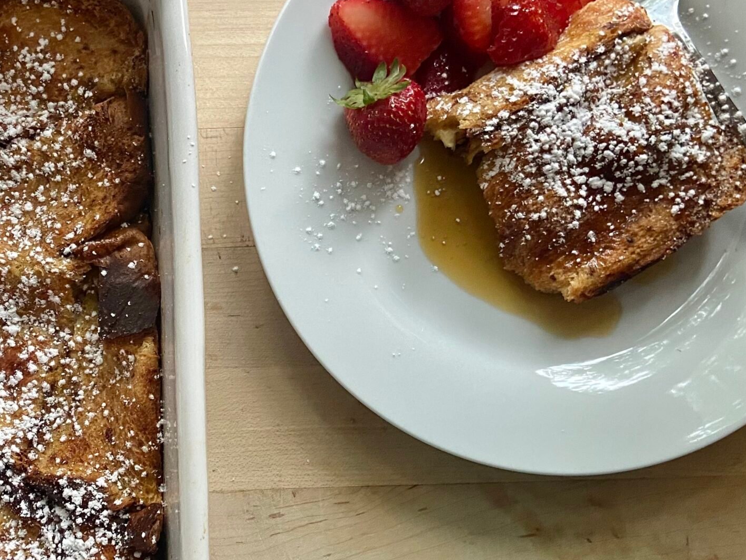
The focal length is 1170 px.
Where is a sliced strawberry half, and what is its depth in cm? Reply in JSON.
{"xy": [380, 35], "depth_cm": 44.1}
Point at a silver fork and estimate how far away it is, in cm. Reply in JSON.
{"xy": [659, 3], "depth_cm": 45.4}
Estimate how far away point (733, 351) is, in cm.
45.1
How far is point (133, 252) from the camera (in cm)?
42.0
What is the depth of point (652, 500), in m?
0.471
